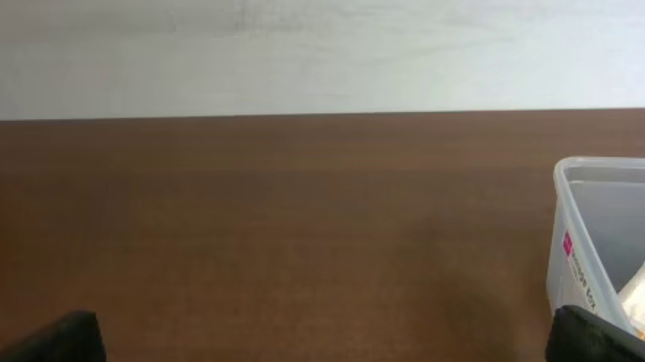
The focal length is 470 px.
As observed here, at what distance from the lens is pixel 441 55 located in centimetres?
57.5

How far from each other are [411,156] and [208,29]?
29.3 centimetres

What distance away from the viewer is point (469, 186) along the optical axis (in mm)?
457

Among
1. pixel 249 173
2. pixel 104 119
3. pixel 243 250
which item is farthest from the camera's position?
pixel 104 119

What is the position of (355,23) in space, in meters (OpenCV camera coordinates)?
(0.040, -0.189, 0.563)

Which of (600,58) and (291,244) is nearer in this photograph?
(291,244)

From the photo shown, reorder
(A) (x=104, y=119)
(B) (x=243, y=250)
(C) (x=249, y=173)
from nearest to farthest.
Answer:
(B) (x=243, y=250) → (C) (x=249, y=173) → (A) (x=104, y=119)

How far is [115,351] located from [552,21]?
1.820ft

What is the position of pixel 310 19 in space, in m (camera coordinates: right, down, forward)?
(-0.014, -0.195, 0.563)

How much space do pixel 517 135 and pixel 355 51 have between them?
21.7 centimetres

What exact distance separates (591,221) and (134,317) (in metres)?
0.32

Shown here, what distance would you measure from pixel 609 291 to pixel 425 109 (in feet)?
1.42

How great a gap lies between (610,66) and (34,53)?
2.395 ft

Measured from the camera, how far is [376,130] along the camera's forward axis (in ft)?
1.88

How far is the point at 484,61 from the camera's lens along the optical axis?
574 mm

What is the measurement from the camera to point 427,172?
1.582 feet

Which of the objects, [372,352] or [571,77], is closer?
[372,352]

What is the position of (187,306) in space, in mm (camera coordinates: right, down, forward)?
(-97, 90, 343)

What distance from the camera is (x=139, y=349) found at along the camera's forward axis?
0.31 m

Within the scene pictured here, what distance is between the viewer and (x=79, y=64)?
0.61m

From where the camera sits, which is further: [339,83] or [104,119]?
[104,119]

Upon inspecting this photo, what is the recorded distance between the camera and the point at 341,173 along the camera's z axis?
1.612 ft

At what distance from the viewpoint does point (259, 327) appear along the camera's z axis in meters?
0.32
